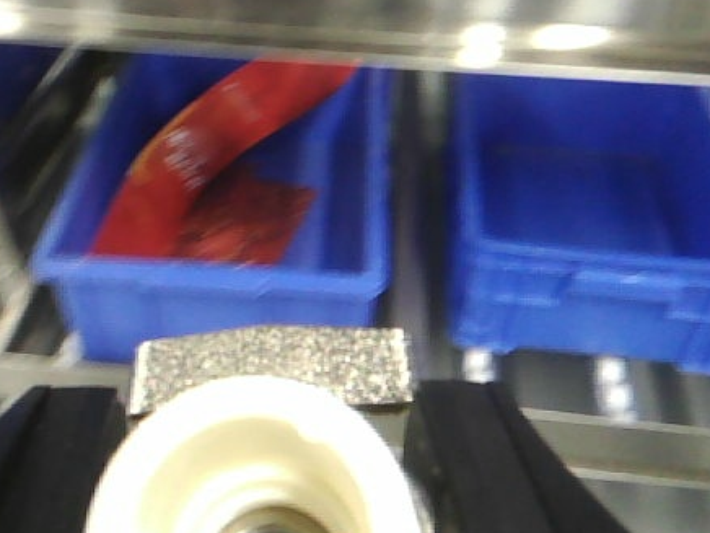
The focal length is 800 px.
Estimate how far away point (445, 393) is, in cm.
10.8
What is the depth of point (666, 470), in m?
0.91
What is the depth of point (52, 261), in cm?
82.5
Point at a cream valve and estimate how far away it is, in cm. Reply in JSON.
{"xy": [264, 509], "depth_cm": 10.8}
